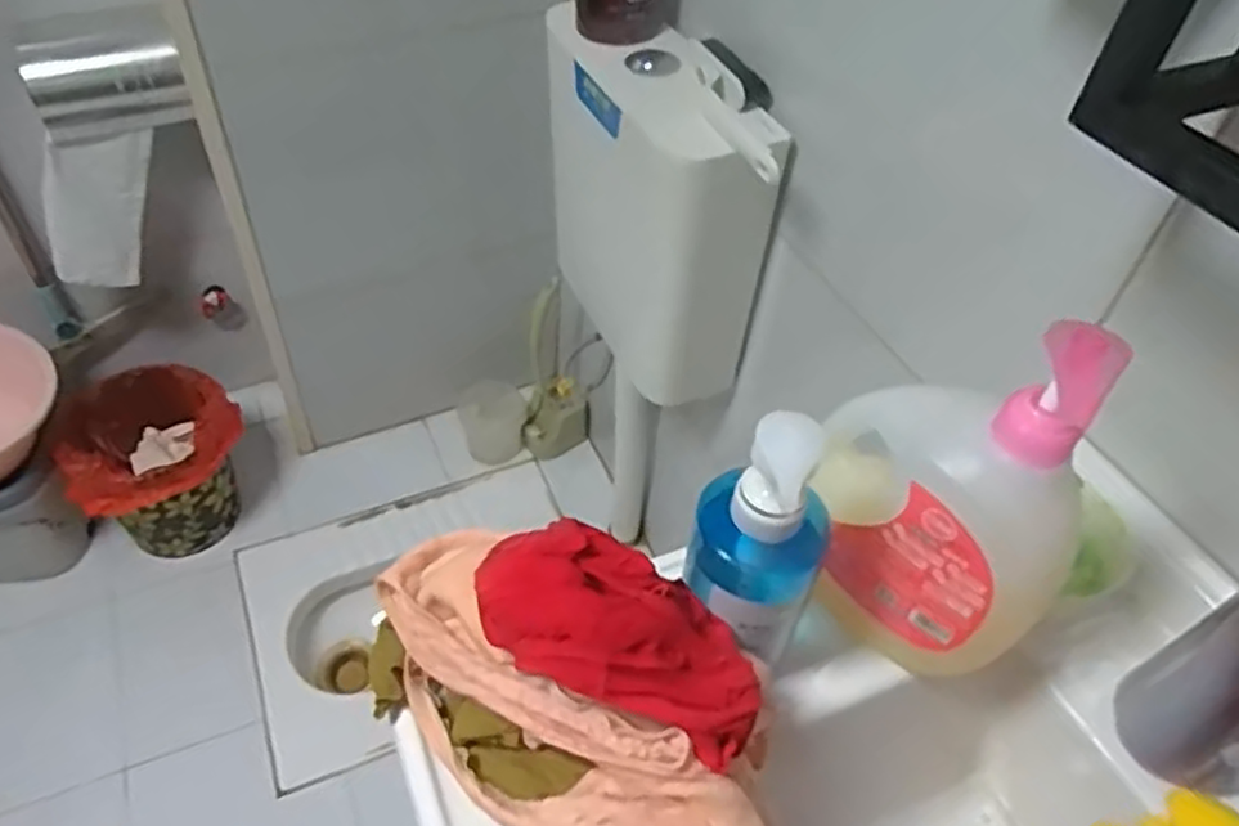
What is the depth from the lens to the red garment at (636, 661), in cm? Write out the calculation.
Opposite edges: (480, 563), (760, 710)
Physical span across the view ≈ 15.6 cm
Span in pixels = √((760 - 480)² + (710 - 563)²) = 316 px
Focal length ≈ 870 px
Depth = focal length × physical span / span in pixels = 870 × 15.6 / 316 = 42.9 cm
